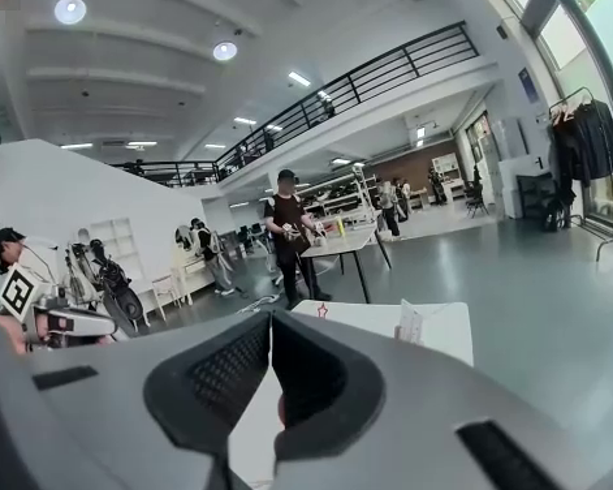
i need the depth for point (168,69)
Report lengths in m. A rough figure will do. Just the number. 3.4
i need the depth for point (284,257)
Report lengths in m. A rough figure will do. Just the number. 2.2
i need the depth for point (388,94)
Report lengths in m. A rough figure will do. Just the number. 2.9
i need the depth for point (385,48)
Report lengths in m. A rough figure will do. Just the number. 2.8
i need the depth for point (162,77)
Report lengths in m. A rough figure will do. Just the number. 3.6
i need the depth for point (203,256)
Report lengths in m. A rough figure will do. Just the number. 3.7
